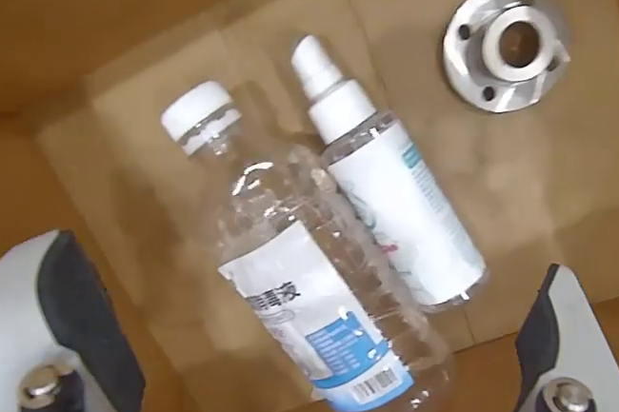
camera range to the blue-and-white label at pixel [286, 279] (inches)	7.4
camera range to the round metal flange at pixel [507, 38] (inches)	7.6
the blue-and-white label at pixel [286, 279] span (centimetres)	8.9
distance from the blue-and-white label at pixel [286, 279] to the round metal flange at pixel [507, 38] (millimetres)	139
